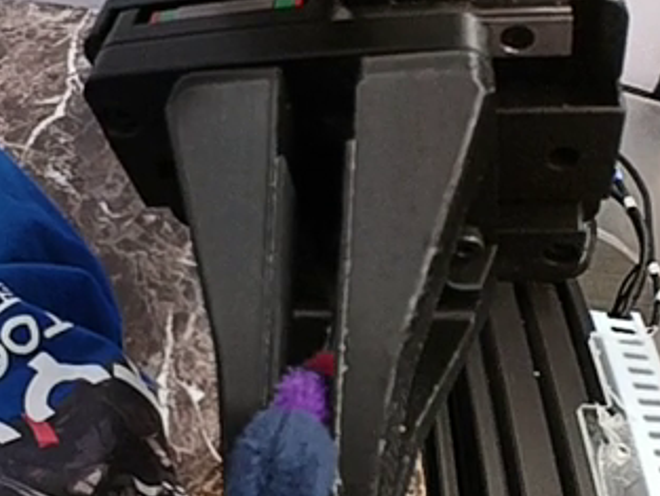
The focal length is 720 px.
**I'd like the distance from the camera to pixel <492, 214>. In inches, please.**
approx. 5.4 inches

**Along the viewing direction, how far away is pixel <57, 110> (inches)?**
approx. 17.2 inches

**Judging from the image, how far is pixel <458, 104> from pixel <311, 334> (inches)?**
approx. 1.7 inches

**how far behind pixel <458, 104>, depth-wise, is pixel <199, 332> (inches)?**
approx. 9.0 inches

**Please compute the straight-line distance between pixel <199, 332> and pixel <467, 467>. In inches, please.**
approx. 5.5 inches

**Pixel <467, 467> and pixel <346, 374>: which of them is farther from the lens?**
pixel <467, 467>

